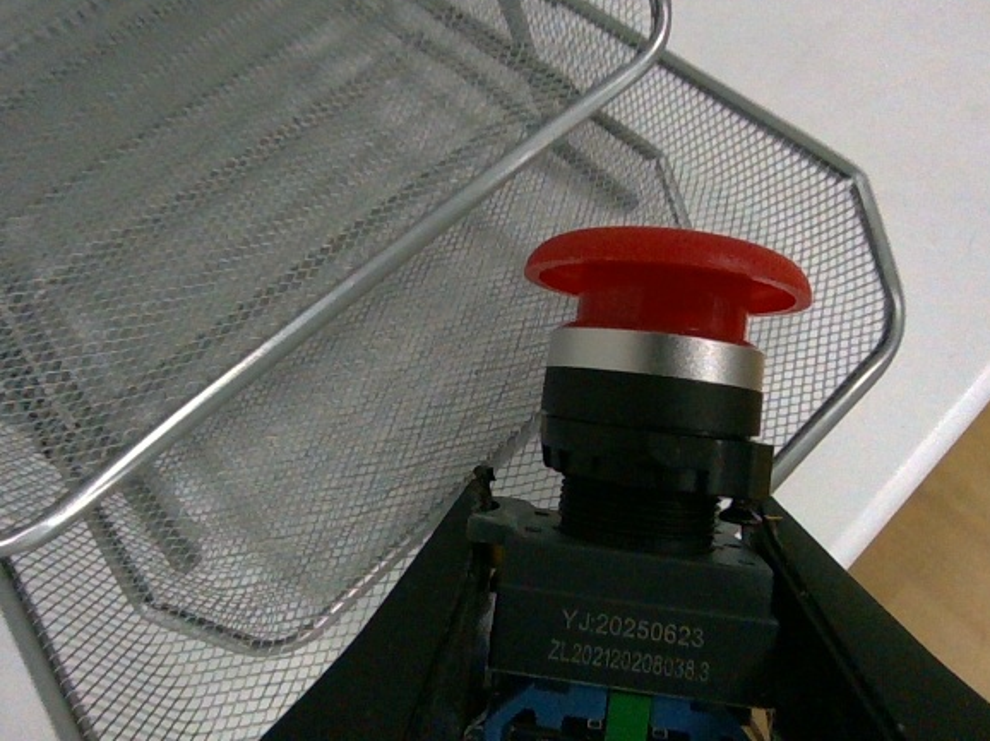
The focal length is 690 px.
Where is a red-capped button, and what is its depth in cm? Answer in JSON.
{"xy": [663, 279], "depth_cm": 8.2}
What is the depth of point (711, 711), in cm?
7.5
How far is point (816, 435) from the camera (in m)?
0.176
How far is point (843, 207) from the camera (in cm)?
19.1
